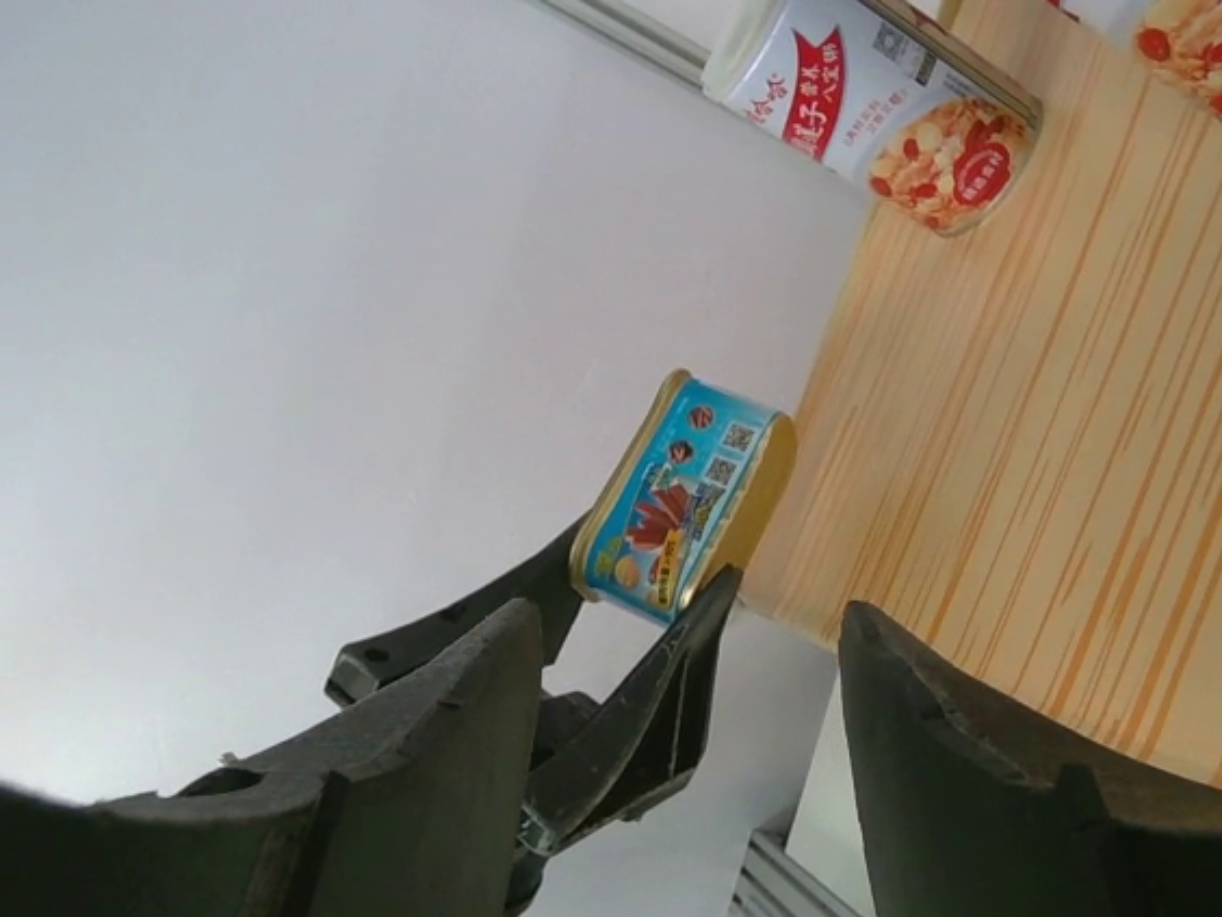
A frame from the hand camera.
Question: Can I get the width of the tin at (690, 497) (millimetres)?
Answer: about 60 millimetres

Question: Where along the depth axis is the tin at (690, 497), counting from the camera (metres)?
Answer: about 0.316 metres

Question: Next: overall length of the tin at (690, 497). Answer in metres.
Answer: about 0.090 metres

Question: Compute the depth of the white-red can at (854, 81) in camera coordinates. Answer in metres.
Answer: about 0.307 metres

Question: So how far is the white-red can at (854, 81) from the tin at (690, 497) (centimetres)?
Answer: about 16.3 centimetres

